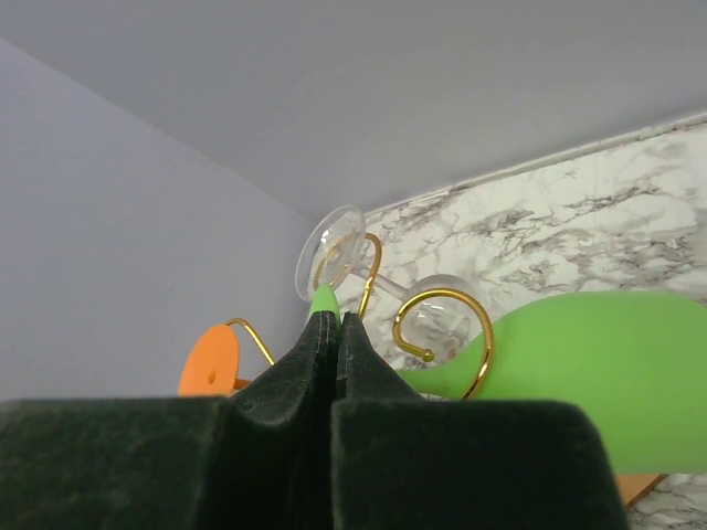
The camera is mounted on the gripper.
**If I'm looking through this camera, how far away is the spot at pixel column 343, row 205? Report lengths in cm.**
86.1

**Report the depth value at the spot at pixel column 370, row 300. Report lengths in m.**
0.735

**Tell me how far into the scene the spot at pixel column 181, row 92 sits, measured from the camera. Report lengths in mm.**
636

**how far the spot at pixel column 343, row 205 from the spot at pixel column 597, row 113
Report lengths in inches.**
18.6

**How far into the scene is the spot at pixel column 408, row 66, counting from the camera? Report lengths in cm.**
51.5

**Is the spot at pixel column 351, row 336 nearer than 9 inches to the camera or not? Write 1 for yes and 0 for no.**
1

